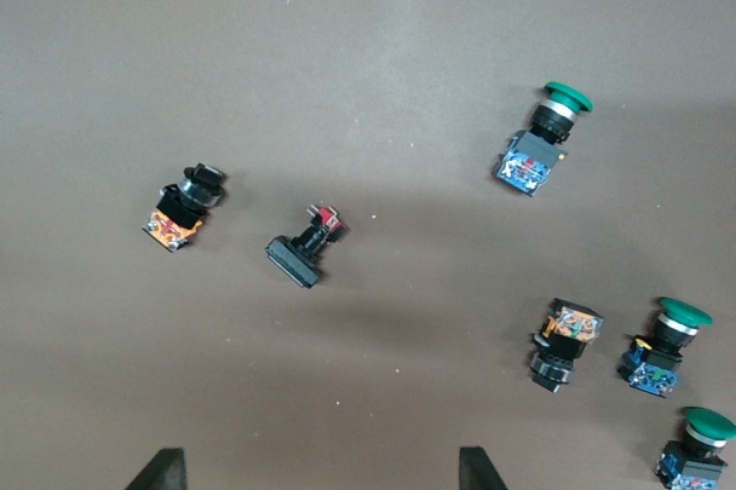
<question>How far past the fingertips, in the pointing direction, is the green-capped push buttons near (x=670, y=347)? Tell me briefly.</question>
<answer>About 21.7 cm along the axis.</answer>
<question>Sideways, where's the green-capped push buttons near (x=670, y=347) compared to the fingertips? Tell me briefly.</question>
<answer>27.6 cm to the right or so.</answer>
